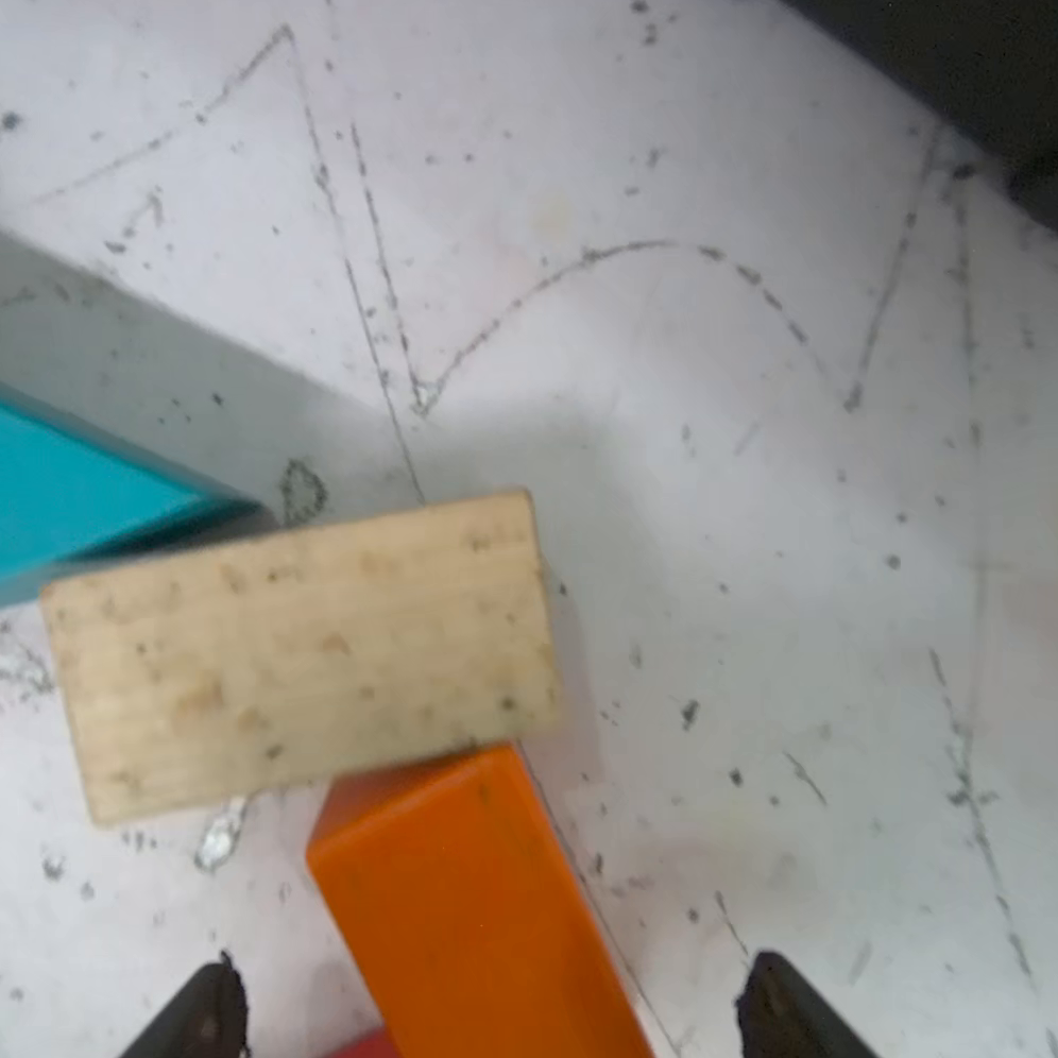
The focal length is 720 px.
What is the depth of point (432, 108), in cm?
11.1
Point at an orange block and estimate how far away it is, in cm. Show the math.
Location: (442, 856)
Edge pixels: (387, 1035), (600, 934)
Size in the image = √((600 - 387)² + (1035 - 934)²) = 236 px
True size ≈ 3.0 cm
Distance = focal length × true size / size in the image = 720 × 3.0 / 236 = 9.2 cm
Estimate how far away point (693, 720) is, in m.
0.123
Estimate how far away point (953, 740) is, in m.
0.127
